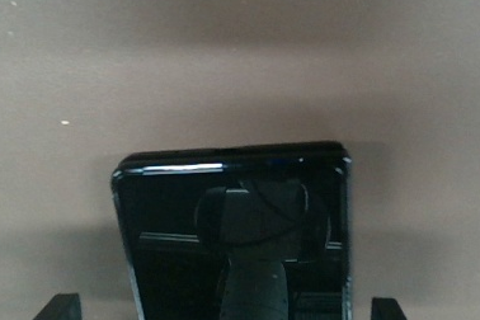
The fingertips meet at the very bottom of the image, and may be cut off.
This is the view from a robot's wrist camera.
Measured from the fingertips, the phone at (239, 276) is 0.6 inches away.
